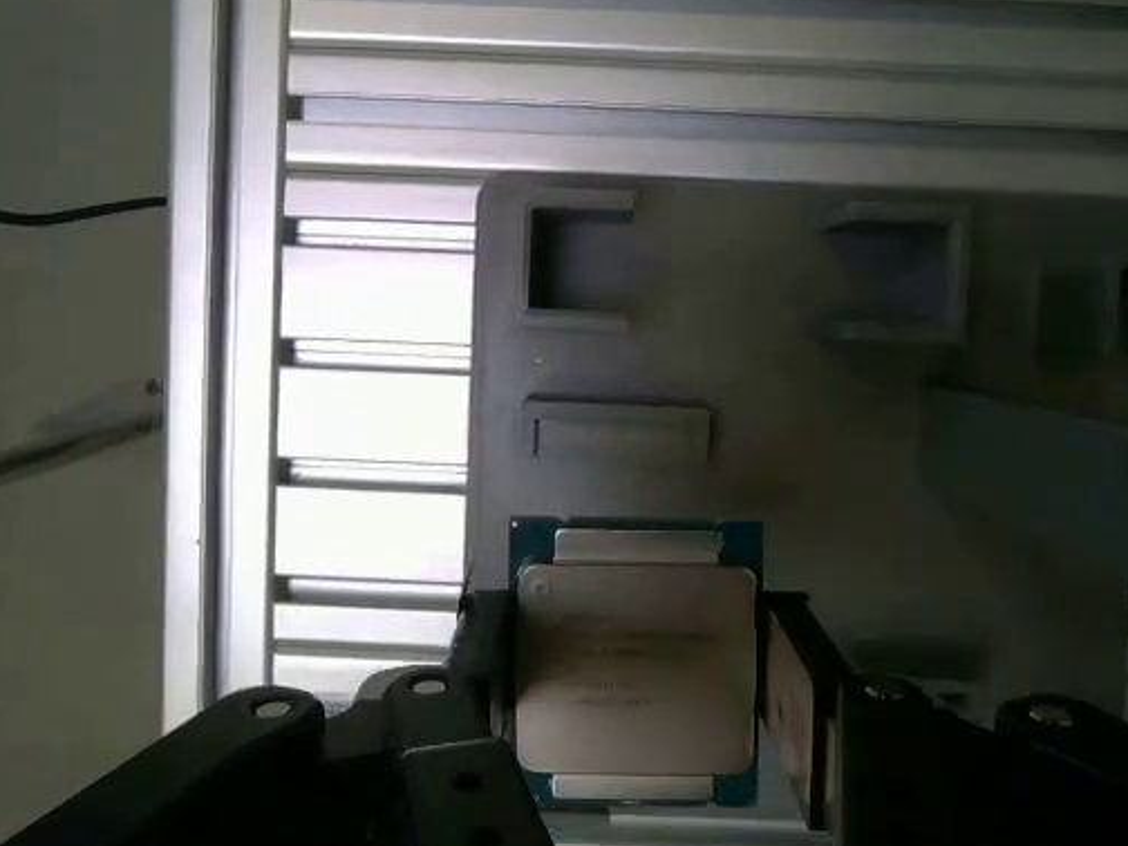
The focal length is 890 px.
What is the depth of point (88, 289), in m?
1.136
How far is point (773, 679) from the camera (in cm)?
15.0
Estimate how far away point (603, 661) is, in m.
0.156
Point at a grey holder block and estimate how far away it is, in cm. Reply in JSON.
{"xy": [905, 251], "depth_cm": 27.5}
